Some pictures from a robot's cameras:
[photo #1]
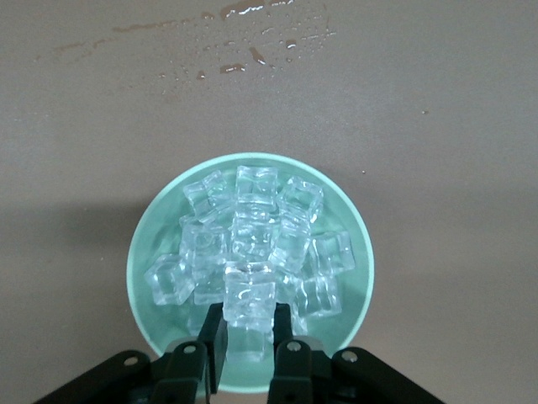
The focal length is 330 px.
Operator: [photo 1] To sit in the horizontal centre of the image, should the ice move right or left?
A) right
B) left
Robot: A
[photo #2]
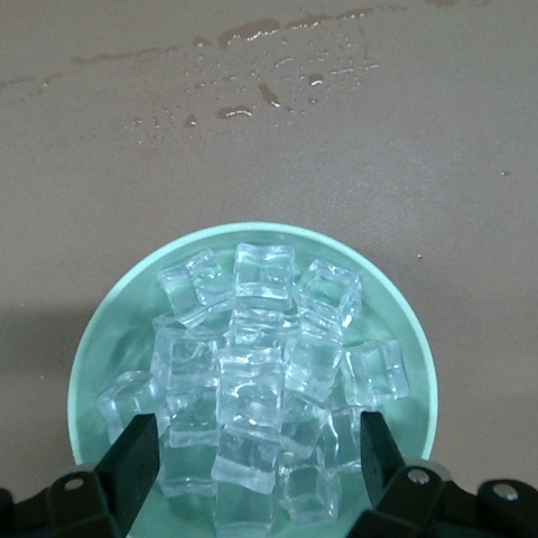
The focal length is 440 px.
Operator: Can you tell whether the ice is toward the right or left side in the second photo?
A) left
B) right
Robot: B
